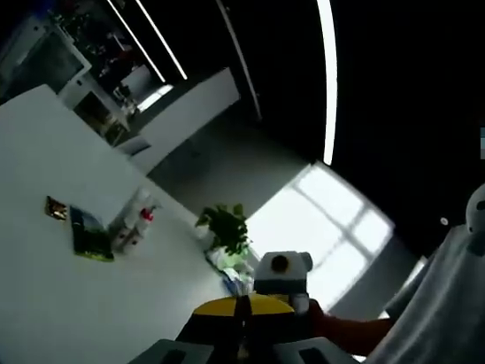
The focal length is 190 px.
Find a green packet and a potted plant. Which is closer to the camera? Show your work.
Green packet: at (91, 243), depth ≈ 32.2 cm
Potted plant: at (234, 240), depth ≈ 123.6 cm
Comparison: 32.2 < 123.6
Closer: green packet
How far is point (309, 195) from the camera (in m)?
2.754
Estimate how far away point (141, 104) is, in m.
4.424
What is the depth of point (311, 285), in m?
2.239
